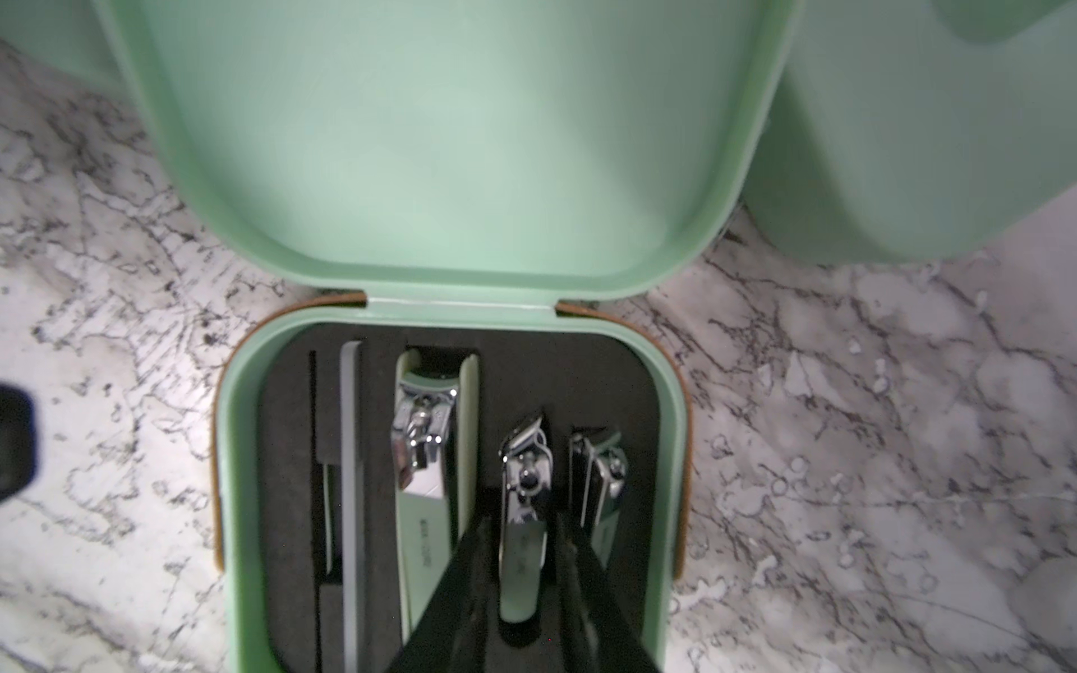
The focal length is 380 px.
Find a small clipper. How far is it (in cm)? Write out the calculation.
Position in the image: (525, 452)
Endpoints: (502, 517), (548, 518)
Span in pixels = √((548 − 502)² + (518 − 517)²) = 46 px
True span ≈ 1.1 cm
Distance = focal length × true span / span in pixels = 380 × 1.1 / 46 = 9.1 cm
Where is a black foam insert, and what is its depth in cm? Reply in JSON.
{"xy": [578, 374], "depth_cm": 9.3}
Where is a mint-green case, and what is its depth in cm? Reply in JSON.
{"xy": [477, 160], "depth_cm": 6.7}
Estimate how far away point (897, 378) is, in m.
0.112
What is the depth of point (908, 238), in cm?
8.1
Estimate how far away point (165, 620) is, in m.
0.108
